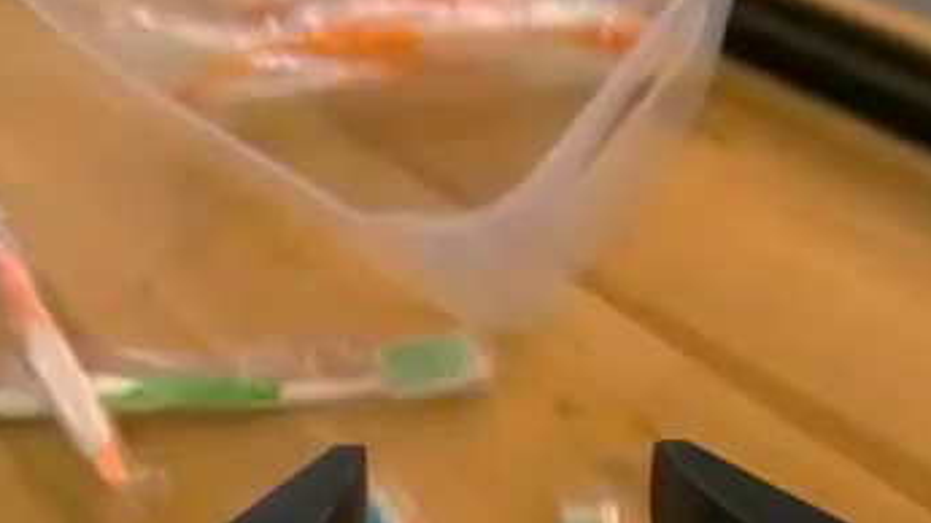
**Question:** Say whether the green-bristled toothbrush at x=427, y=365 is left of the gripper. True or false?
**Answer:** True

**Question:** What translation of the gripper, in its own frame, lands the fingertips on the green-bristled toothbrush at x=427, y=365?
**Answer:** 15 mm to the left, 47 mm down and 142 mm forward

